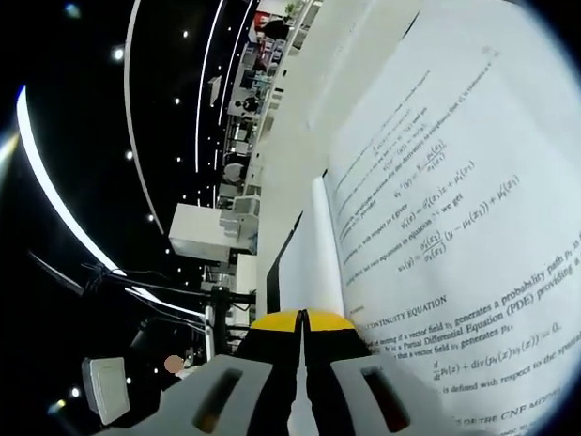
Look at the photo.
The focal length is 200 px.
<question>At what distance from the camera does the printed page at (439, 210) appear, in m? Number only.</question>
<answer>0.052</answer>
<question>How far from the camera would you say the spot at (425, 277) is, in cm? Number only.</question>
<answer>5.2</answer>
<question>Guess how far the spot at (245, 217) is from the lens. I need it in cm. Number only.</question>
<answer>349.0</answer>
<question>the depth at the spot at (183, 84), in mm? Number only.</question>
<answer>3065</answer>
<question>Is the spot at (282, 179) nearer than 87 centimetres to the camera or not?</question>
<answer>Yes.</answer>
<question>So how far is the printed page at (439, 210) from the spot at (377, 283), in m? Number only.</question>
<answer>0.040</answer>
